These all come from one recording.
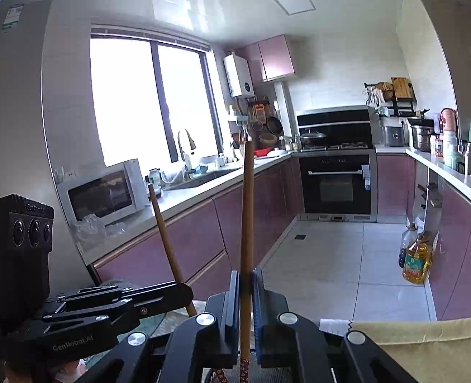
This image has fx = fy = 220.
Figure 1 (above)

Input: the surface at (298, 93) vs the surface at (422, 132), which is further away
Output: The surface at (298, 93)
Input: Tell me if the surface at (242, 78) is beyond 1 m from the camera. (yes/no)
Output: Yes
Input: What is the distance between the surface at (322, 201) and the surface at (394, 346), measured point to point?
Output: 2.19 m
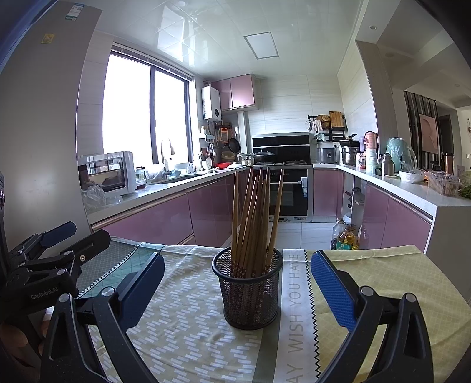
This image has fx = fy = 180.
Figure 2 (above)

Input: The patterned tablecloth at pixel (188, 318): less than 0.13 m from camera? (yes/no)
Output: No
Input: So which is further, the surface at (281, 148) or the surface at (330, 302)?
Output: The surface at (281, 148)
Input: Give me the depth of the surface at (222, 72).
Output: 2.18 m
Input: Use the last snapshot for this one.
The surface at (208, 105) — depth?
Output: 2.31 m
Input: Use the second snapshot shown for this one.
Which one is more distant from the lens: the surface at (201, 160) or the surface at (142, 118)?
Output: The surface at (201, 160)
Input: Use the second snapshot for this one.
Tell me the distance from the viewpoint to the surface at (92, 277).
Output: 0.31 m
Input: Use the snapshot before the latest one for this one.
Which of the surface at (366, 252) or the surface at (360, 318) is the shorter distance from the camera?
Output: The surface at (360, 318)
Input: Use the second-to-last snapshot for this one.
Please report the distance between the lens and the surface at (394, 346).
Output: 0.19 m
